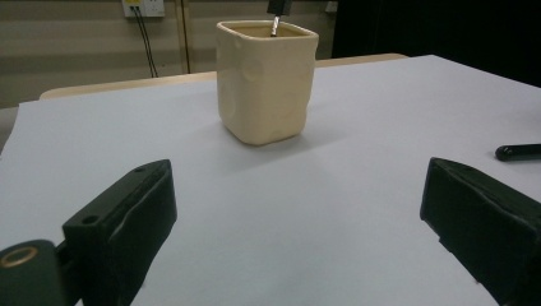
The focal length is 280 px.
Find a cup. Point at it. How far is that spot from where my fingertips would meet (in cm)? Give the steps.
Where the fingertips would meet: pixel (294, 171), depth ≈ 11.4 cm
Cup: pixel (266, 64), depth ≈ 23.7 cm
Forward = object depth - fingertip depth = 23.7 - 11.4 = 12.3 cm
Right of the fingertips ≈ -1.4 cm
Down from the fingertips ≈ -8.4 cm
Straight-line distance = √(forward² + right² + down²) = √(12.3² + (-1.4)² + (-8.4)²) = 15.0 cm
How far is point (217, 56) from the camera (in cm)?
27.7
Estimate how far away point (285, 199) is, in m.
0.231
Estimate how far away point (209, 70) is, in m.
1.560
